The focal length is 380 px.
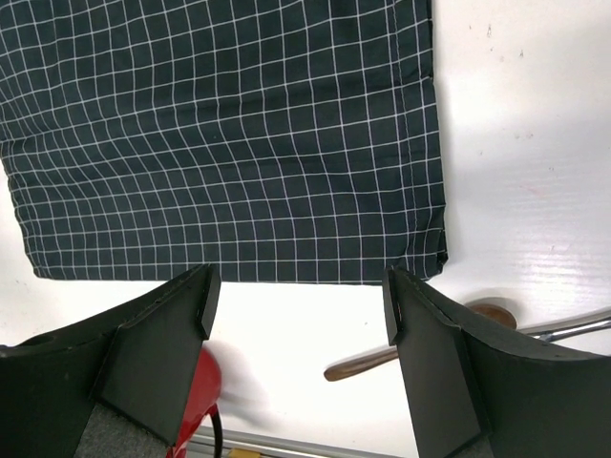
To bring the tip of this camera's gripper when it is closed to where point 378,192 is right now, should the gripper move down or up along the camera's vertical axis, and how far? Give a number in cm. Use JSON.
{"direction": "up", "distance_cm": 4.3}

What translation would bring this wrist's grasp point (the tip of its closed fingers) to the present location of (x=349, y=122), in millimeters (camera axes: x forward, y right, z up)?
(99, 30, 88)

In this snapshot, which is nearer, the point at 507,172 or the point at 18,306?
the point at 507,172

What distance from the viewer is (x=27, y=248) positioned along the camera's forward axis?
1.263ft

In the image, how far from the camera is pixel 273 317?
328 millimetres

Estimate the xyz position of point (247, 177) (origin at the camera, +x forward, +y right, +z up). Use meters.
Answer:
(0.285, -0.050, 0.037)

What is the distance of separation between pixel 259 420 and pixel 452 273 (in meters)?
0.247

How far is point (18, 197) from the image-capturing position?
0.372m

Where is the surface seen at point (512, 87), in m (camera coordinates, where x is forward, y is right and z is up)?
(0.222, 0.118, 0.083)

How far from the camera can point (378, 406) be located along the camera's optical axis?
0.324m

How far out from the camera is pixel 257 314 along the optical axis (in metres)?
0.333

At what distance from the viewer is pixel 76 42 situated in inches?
11.52

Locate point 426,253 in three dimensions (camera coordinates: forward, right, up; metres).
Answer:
(0.256, 0.077, -0.019)

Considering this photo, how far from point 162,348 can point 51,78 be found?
31.7cm

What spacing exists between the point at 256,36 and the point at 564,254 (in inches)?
9.87

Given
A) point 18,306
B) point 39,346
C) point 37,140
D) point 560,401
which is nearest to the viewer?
point 560,401

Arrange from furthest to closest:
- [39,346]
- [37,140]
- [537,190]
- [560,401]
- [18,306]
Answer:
[18,306]
[37,140]
[537,190]
[39,346]
[560,401]

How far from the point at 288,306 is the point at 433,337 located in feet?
0.771

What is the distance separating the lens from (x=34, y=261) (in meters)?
0.386

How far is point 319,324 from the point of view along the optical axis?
316 mm

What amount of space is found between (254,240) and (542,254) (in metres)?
0.208

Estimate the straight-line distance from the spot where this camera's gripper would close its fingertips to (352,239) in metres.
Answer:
0.131

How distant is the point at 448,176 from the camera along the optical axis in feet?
0.816

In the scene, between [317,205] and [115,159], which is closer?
[317,205]

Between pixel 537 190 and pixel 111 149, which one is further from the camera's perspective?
pixel 111 149

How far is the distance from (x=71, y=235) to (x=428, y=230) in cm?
33.9

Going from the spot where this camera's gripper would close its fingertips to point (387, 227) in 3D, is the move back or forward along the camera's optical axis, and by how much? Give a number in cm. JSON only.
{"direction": "forward", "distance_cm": 11.5}
